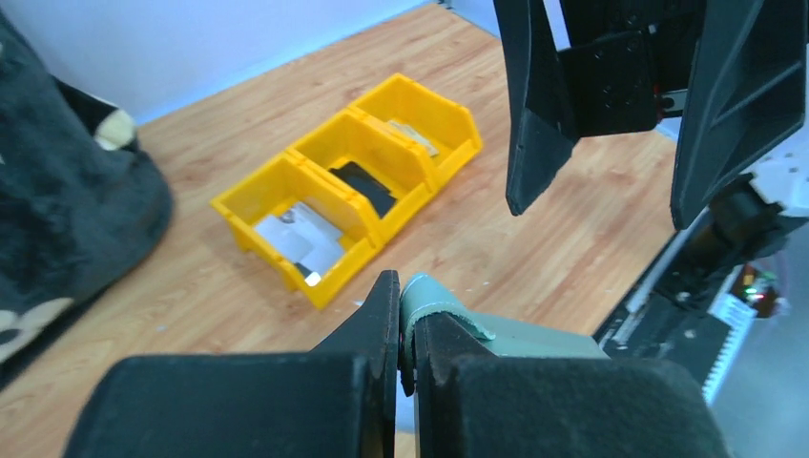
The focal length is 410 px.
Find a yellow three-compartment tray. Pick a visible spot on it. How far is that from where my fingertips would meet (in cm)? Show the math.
Where the fingertips would meet: at (409, 284), depth ≈ 14.9 cm
Yellow three-compartment tray: at (388, 137), depth ≈ 57.1 cm
Ahead = object depth - fingertip depth = 57.1 - 14.9 = 42.2 cm
Right of the fingertips ≈ -3.1 cm
Down from the fingertips ≈ -15.1 cm
Straight-line distance = √(ahead² + right² + down²) = √(42.2² + (-3.1)² + (-15.1)²) = 44.9 cm
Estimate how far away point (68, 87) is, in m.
0.459
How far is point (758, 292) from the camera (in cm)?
56.5
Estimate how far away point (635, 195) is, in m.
0.652
